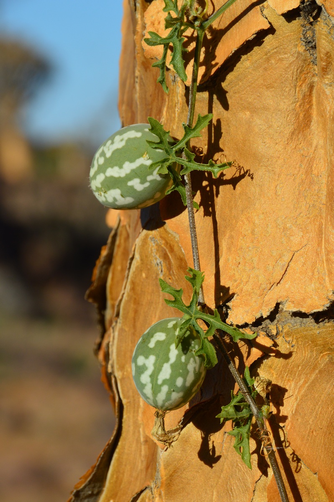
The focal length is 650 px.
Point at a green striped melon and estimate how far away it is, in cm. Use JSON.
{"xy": [167, 365], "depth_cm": 33.5}
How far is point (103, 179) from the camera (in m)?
0.366
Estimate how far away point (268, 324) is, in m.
0.349
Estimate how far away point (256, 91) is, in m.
0.349
